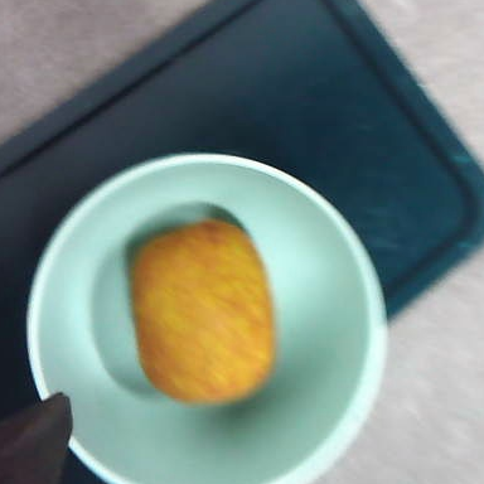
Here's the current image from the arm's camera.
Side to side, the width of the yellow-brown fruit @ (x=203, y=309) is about 0.05 m.
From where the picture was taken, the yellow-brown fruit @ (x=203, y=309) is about 0.21 m away.
